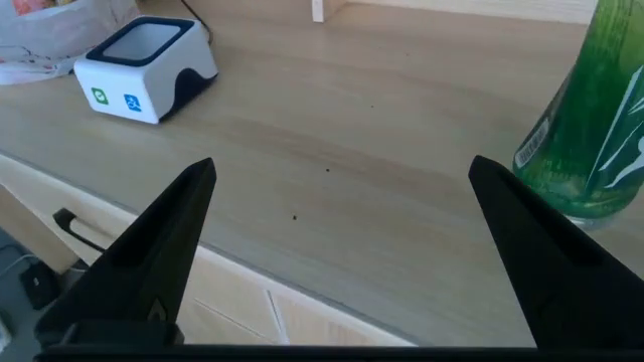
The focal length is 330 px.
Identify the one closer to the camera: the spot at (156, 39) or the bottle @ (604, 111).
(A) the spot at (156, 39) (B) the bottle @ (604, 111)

(B) the bottle @ (604, 111)

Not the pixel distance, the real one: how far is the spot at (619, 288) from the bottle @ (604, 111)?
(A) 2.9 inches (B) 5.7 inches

(B) 5.7 inches

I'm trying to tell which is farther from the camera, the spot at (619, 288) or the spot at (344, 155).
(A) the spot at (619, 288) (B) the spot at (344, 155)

(B) the spot at (344, 155)

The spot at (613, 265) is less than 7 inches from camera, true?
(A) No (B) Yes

(B) Yes

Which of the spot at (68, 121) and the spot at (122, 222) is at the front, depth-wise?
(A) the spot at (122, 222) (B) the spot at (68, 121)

(A) the spot at (122, 222)

